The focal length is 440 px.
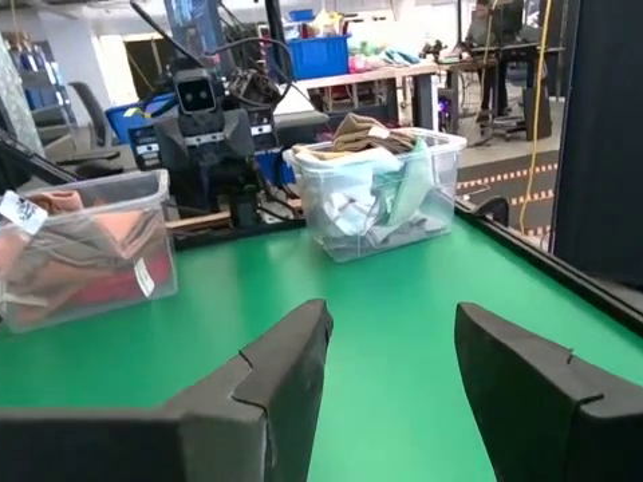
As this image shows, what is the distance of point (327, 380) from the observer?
1.385ft

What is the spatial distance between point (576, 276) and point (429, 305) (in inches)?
7.24

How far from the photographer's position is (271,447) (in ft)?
0.20

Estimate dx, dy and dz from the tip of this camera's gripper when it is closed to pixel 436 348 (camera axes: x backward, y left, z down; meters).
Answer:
(-0.334, -0.102, 0.093)

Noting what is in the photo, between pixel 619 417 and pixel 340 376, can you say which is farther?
pixel 340 376

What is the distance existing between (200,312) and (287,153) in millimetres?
290

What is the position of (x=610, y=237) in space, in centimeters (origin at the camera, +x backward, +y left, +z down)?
(-191.9, -135.4, -1.6)

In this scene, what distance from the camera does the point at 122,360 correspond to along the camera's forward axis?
50.5 centimetres

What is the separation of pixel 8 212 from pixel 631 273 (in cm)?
230.6

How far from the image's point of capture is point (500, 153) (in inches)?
174.85

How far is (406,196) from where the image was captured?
0.65 meters

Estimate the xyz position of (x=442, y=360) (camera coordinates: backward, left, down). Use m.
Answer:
(-0.423, -0.122, 0.120)

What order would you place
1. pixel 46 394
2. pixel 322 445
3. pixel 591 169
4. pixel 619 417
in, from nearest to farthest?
pixel 619 417, pixel 322 445, pixel 46 394, pixel 591 169

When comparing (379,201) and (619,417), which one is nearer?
(619,417)

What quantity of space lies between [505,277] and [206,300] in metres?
0.41

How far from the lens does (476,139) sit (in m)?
4.93

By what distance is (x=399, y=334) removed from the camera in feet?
1.56

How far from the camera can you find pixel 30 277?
57.3cm

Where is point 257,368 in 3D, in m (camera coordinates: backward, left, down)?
(-0.068, 0.010, 0.020)

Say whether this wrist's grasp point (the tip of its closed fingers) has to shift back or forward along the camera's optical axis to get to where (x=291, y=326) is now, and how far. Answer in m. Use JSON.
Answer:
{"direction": "back", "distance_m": 0.021}

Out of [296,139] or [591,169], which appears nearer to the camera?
[296,139]

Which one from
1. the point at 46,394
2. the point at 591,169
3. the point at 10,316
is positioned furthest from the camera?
the point at 591,169

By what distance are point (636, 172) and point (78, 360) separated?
2103 mm

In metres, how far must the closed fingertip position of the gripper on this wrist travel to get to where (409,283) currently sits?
0.48

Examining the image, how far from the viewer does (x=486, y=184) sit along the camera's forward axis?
3605 millimetres

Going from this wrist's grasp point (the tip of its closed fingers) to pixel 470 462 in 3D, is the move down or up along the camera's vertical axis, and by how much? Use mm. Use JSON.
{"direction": "down", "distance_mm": 148}

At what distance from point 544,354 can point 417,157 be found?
0.57m
